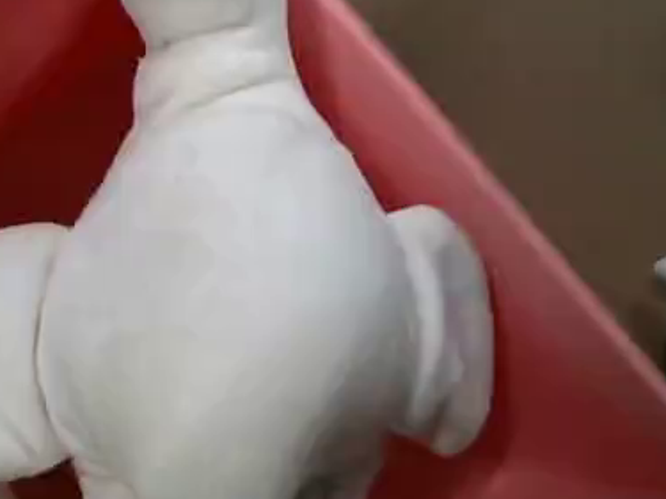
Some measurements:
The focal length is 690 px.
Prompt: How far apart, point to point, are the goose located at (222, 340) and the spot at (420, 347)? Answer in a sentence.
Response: The distance separating the goose located at (222, 340) and the spot at (420, 347) is roughly 5.1 centimeters.

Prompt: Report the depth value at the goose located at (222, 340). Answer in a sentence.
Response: The camera sees the goose located at (222, 340) at a depth of 12.0 centimeters.

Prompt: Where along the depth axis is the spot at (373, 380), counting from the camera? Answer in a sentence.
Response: The estimated depth of the spot at (373, 380) from the camera is 13.4 centimeters.

